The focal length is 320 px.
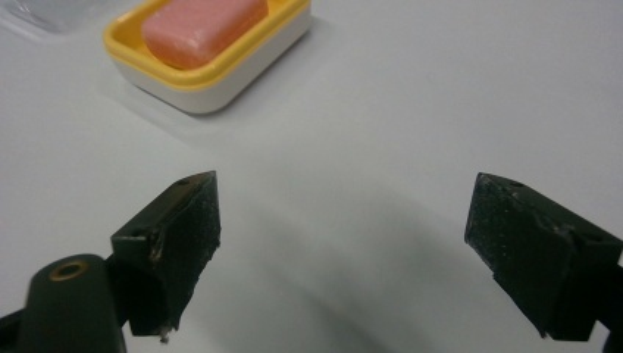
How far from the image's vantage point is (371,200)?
175mm

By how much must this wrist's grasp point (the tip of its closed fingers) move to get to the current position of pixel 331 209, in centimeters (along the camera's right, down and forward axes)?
(0.2, 1.1, 6.0)

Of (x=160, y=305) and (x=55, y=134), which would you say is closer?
(x=160, y=305)

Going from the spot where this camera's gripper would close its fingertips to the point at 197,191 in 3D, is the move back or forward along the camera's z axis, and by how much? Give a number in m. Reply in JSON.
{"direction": "back", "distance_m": 0.029}

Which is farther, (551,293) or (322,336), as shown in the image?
(322,336)

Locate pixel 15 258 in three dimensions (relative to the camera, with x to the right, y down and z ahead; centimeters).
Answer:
(-14.9, 4.1, 16.0)

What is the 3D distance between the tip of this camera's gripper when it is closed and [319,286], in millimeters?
59

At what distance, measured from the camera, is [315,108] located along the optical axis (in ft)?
0.697

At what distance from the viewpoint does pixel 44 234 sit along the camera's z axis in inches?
6.57

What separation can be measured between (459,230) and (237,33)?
176mm

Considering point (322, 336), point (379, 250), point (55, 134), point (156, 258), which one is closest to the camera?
point (156, 258)

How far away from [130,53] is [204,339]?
166 mm

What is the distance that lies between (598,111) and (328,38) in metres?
0.192

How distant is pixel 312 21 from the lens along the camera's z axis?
26.7 centimetres

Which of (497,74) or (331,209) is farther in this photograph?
(497,74)

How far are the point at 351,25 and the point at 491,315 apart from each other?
0.227 meters

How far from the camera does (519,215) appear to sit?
2.92 inches

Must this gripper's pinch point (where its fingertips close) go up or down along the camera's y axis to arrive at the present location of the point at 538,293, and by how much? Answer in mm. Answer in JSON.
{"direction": "down", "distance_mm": 19}

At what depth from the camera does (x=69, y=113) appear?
21.5 cm

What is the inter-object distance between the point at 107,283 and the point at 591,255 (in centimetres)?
9.0

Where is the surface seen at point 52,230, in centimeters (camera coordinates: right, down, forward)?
(-13.7, 2.9, 16.8)

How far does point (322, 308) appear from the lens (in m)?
0.145

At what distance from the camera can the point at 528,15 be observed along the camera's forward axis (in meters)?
0.268

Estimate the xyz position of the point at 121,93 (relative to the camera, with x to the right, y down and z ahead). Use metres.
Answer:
(-0.134, -0.058, 0.224)

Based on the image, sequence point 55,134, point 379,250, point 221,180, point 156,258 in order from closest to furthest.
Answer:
point 156,258
point 379,250
point 221,180
point 55,134

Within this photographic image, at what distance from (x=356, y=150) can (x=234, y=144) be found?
0.075 metres

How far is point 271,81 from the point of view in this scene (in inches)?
8.95
